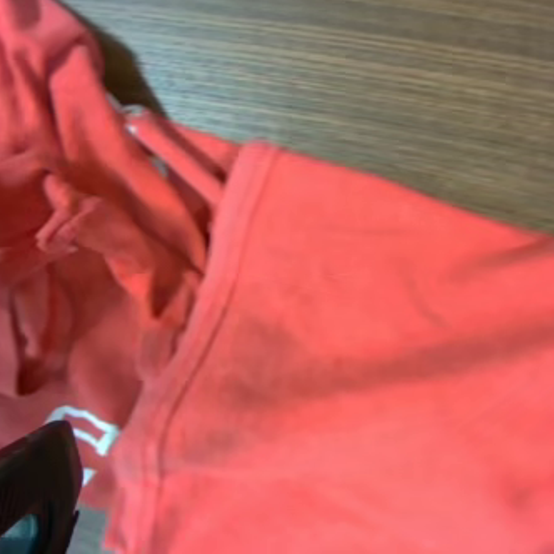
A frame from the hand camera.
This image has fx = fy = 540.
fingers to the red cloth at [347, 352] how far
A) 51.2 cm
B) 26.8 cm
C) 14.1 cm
C
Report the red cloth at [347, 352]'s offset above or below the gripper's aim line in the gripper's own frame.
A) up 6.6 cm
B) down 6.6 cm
B
